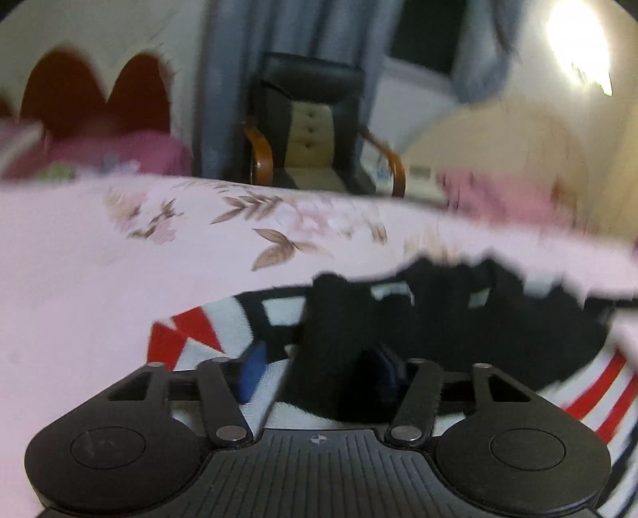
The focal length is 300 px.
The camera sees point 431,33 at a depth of 1.08 meters.
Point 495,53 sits 1.06 meters from the camera.
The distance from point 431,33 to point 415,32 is 0.10 meters.
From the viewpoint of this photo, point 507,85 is 1.16 meters away.
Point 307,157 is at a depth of 1.11 meters.
